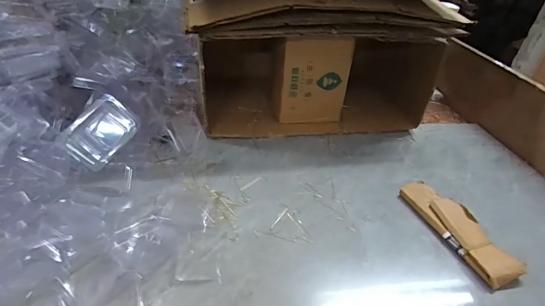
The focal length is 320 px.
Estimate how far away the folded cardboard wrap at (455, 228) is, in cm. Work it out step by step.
Endpoints: (411, 182), (513, 281)
Physical size: about 22.5 cm
Size in the image = sqrt((513 - 411)^2 + (281 - 182)^2) = 142 px
Depth = focal length * physical size / size in the image = 320 * 22.5 / 142 = 50.7 cm
